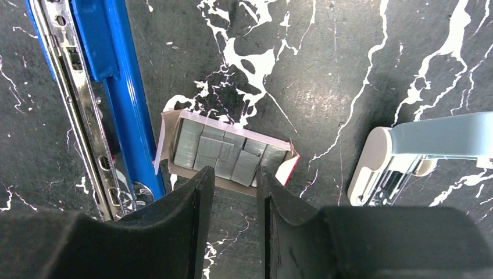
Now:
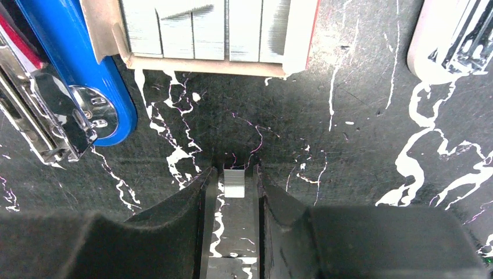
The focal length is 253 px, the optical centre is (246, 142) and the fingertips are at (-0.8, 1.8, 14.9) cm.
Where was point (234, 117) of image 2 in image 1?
[231, 209]
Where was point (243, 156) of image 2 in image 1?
[234, 233]
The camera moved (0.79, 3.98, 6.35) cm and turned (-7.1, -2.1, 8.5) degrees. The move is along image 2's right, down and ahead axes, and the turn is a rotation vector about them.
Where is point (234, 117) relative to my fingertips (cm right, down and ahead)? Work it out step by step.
Match in image 1: (231, 209)
Lens distortion: small
With the camera's turn undone = (231, 209) rotated by (7.1, 2.1, -8.5) degrees = (248, 177)
Parallax in y = 177 - 117 = 60 px
Pixels from centre = 177 - 142 = 35 px
Depth = (focal length · move down - pixels from centre · move ahead) / parallax = (253 · 3.98 - 35 · 6.35) / 60 = (1006.94 - 222.25) / 60 = 784.69 / 60 = 13.1 cm
Right of the camera = (x - centre x) · depth / focal length = (234 - 246) · 13.1 / 253 = -0.6 cm
Down from the camera = (y - centre y) · depth / focal length = (117 - 142) · 13.1 / 253 = -1.3 cm
Offset = (right, down, depth) - fingertips = (-0.6, -1.3, 13.1) - (-0.8, 1.8, 14.9) = (0.2, -3.1, -1.8) cm
Would the fingertips close on that exact spot? no
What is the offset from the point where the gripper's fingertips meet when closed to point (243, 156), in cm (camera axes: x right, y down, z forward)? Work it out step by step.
Match in image 1: (234, 233)
Lens distortion: small
With the camera's turn undone = (234, 233) rotated by (7.1, 2.1, -8.5) degrees = (254, 199)
Parallax in y = 199 - 156 = 43 px
Pixels from centre = 199 - 142 = 57 px
Depth = (focal length · move down - pixels from centre · move ahead) / parallax = (253 · 3.98 - 57 · 6.35) / 43 = (1006.94 - 361.95) / 43 = 644.99 / 43 = 15.0 cm
Right of the camera = (x - centre x) · depth / focal length = (243 - 246) · 15.0 / 253 = -0.2 cm
Down from the camera = (y - centre y) · depth / focal length = (156 - 142) · 15.0 / 253 = 0.8 cm
Offset = (right, down, depth) - fingertips = (-0.2, 0.8, 15.0) - (-0.8, 1.8, 14.9) = (0.6, -1.0, 0.1) cm
Would the fingertips close on that exact spot? maybe
